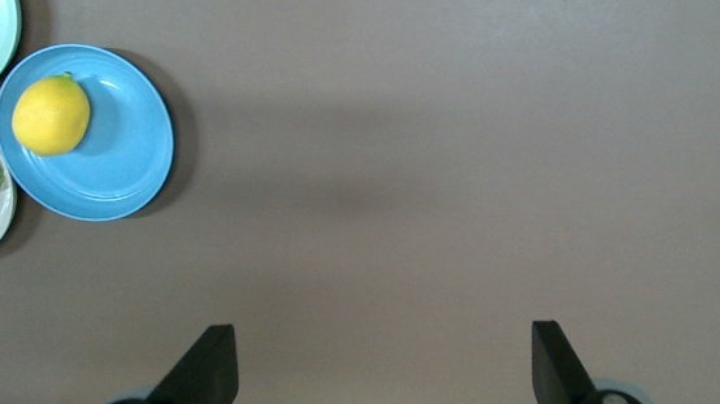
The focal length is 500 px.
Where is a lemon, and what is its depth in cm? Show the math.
Pixel: (50, 117)
Endpoints: (34, 83), (68, 151)
Apparent size = √((68 − 34)² + (151 − 83)²) = 76 px
Actual size ≈ 7.7 cm
Distance = focal length × actual size / apparent size = 500 × 7.7 / 76 = 50.7 cm
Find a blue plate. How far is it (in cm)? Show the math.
Pixel: (105, 179)
Endpoints: (87, 46), (87, 220)
Apparent size = 220 − 46 = 174 px
Actual size ≈ 19.8 cm
Distance = focal length × actual size / apparent size = 500 × 19.8 / 174 = 56.9 cm
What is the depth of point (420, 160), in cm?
56.2
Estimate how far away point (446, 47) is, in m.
0.535
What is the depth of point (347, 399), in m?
0.629
